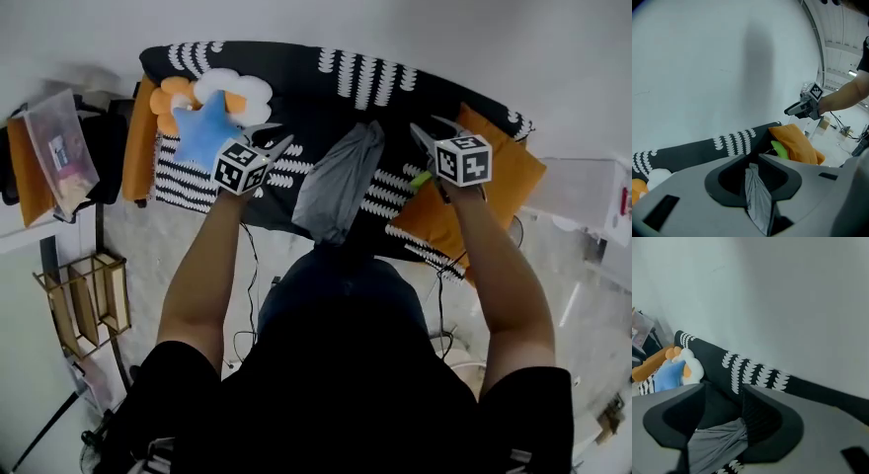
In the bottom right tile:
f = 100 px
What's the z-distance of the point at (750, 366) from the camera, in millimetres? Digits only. 445
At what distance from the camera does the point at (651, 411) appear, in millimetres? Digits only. 45
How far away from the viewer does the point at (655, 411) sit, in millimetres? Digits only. 47
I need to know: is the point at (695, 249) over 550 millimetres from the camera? No
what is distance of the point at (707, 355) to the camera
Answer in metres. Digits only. 0.587
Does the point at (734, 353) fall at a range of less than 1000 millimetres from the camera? Yes
